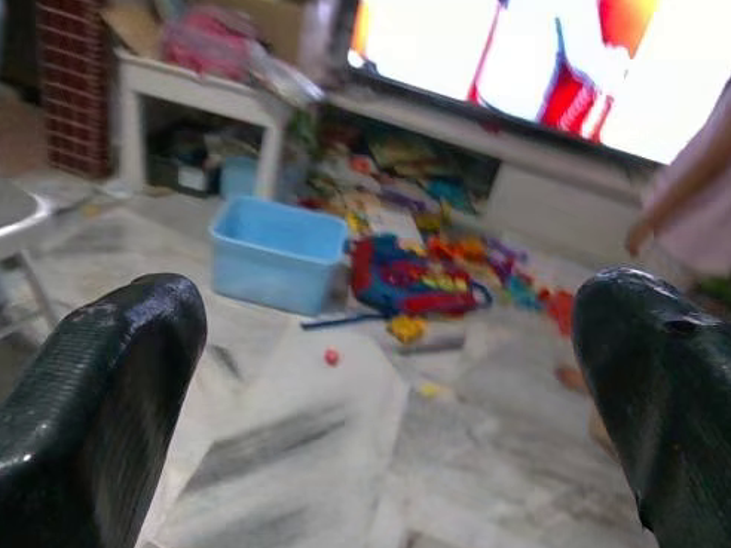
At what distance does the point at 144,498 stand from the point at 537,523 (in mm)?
1184

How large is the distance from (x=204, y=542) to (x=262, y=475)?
16.1 centimetres

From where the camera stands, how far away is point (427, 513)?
1096 mm

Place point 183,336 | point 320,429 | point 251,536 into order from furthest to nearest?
point 320,429
point 251,536
point 183,336

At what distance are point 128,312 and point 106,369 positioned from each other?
1.1 centimetres

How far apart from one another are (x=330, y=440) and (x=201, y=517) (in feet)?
0.95

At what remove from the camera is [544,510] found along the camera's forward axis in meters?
1.16

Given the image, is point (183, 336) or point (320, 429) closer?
point (183, 336)

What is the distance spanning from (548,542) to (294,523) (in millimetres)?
459

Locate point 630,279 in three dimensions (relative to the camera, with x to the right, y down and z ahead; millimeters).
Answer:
(41, 1, 95)

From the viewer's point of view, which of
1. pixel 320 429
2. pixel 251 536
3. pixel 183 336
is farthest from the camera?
pixel 320 429

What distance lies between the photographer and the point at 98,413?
0.06m

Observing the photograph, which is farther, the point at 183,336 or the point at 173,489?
the point at 173,489

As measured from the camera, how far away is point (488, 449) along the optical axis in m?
1.26

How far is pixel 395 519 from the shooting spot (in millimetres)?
1070

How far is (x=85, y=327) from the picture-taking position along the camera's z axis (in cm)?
7.2

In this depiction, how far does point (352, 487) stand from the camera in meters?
1.11

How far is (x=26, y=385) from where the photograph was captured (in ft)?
0.20

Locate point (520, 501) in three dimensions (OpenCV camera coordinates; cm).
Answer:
(29.4, 43.2, 116.2)

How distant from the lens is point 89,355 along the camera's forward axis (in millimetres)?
67

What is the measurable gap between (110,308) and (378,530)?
41.80 inches

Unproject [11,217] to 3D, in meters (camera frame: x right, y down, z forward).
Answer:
(-0.513, -0.082, 0.861)
